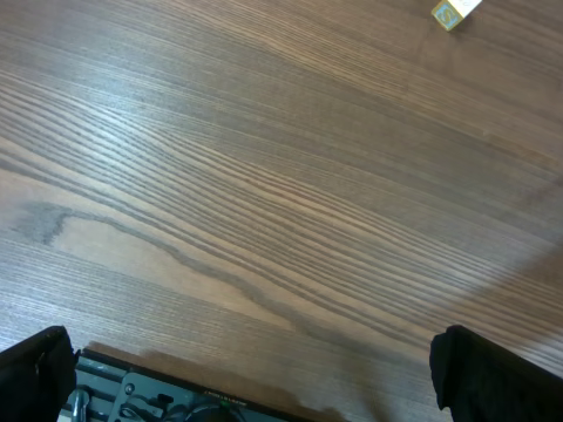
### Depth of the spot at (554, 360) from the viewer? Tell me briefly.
Maybe 44.7 centimeters.

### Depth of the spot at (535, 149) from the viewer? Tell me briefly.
Maybe 45.0 centimeters.

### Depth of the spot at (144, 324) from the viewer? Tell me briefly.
Maybe 38.4 centimeters.

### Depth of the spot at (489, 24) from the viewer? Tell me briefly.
Maybe 44.5 centimeters.

